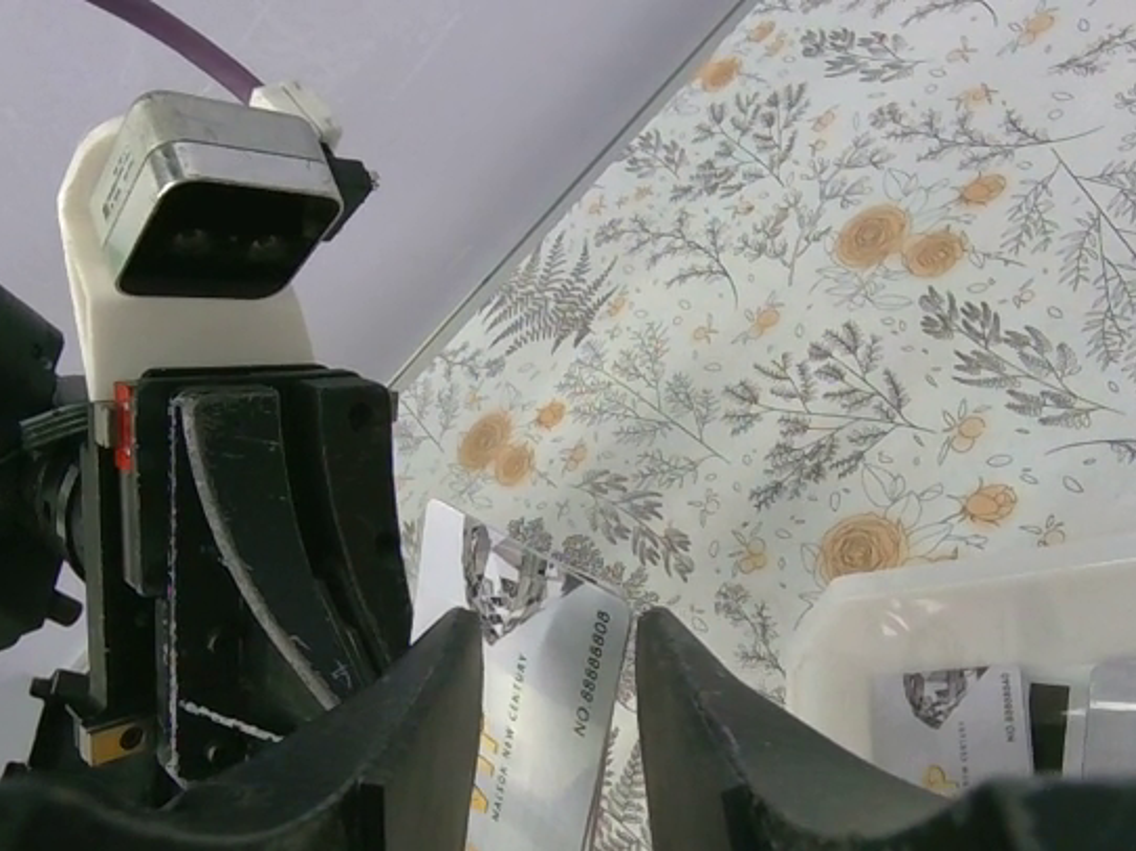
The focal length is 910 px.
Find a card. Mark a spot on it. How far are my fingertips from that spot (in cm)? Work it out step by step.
Where the fingertips would meet: at (557, 625), depth ≈ 14.9 cm
Card: at (950, 713), depth ≈ 33.0 cm
Ahead = object depth - fingertip depth = 33.0 - 14.9 = 18.1 cm
Right of the fingertips ≈ 14.3 cm
Down from the fingertips ≈ 5.5 cm
Distance = √(ahead² + right² + down²) = √(18.1² + 14.3² + 5.5²) = 23.7 cm
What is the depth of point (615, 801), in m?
0.412
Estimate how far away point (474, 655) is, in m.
0.130
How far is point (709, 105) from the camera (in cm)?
61.1
